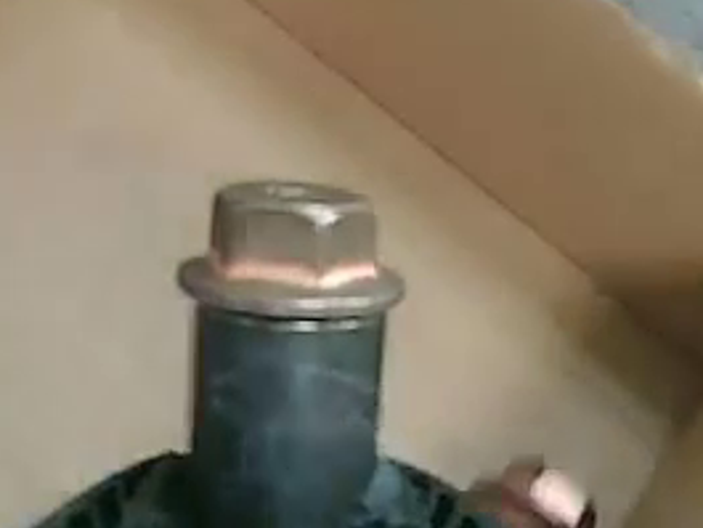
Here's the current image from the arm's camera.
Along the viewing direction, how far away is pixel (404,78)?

~207 mm

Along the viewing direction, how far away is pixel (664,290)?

~201 mm

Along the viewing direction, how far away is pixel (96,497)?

~111 mm

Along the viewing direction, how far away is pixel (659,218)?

~192 mm

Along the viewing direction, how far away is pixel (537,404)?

~196 mm

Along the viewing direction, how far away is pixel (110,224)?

~191 mm

